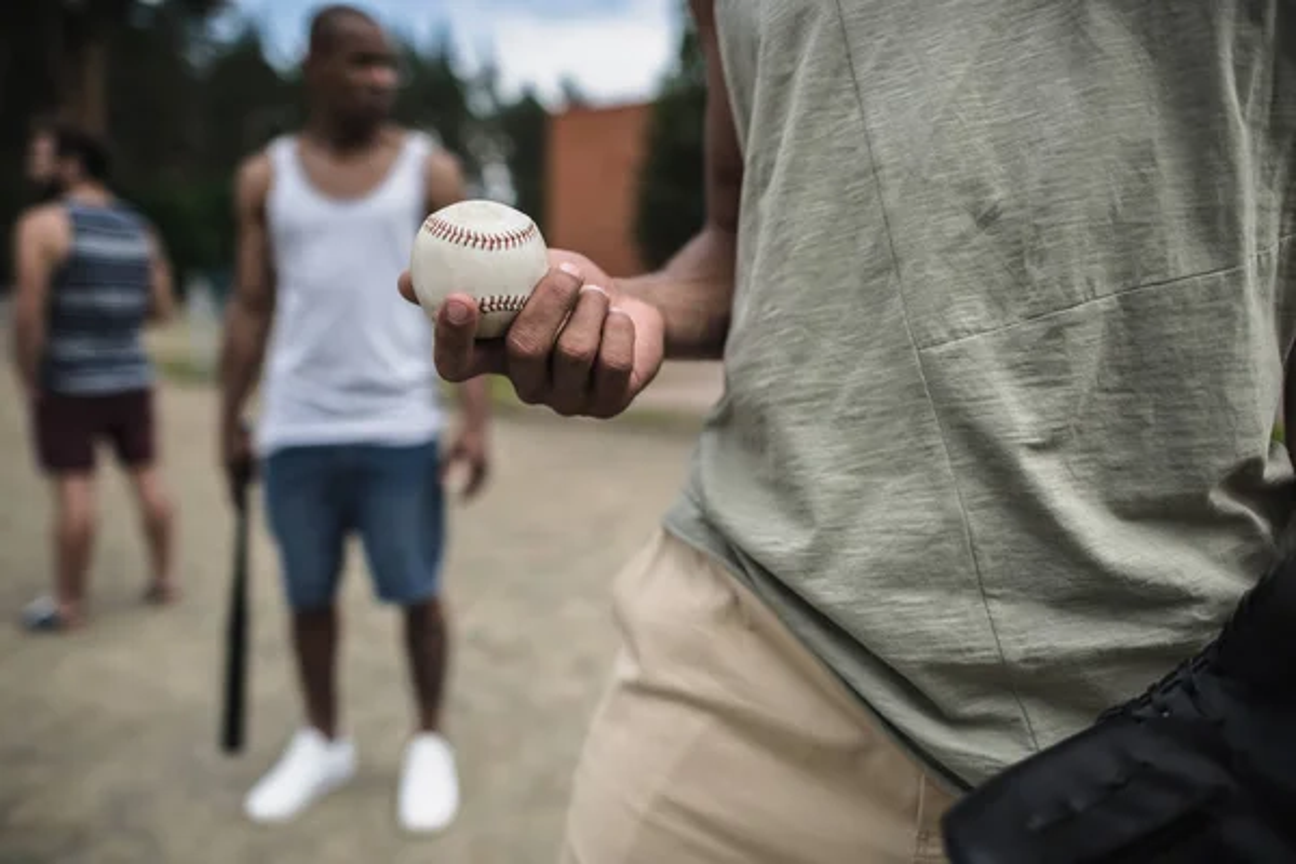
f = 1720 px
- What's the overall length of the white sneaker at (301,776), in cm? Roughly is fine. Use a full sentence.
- The longest measurement of the white sneaker at (301,776) is around 29 cm.
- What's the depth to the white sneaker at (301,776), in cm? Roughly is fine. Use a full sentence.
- In this image, the depth of the white sneaker at (301,776) is roughly 397 cm.
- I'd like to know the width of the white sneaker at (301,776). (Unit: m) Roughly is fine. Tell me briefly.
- The white sneaker at (301,776) has a width of 0.13 m.
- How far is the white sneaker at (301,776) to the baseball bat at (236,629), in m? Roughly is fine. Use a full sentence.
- The baseball bat at (236,629) lies at a distance from the white sneaker at (301,776) of about 0.49 m.
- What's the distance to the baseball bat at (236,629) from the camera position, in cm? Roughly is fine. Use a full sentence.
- In this image, the depth of the baseball bat at (236,629) is roughly 428 cm.
